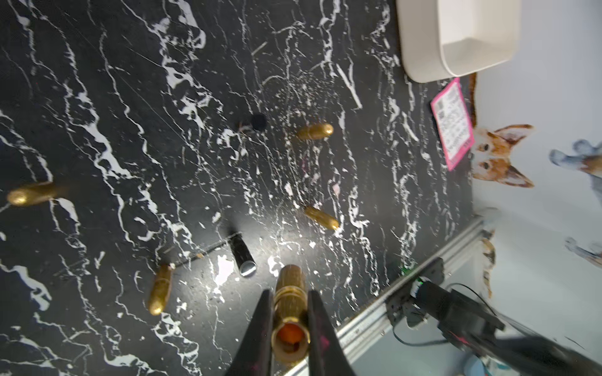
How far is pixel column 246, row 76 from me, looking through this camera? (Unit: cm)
Pixel column 246, row 76 sits about 28.0cm away.
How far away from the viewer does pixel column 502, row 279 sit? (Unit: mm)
Depth: 612mm.
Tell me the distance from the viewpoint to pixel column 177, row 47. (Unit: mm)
That's 243mm.
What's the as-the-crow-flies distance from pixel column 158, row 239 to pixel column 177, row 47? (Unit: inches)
It's about 8.5in.
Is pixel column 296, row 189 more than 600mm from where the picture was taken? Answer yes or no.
no
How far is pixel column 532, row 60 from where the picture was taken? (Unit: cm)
I'd say 43.4cm.
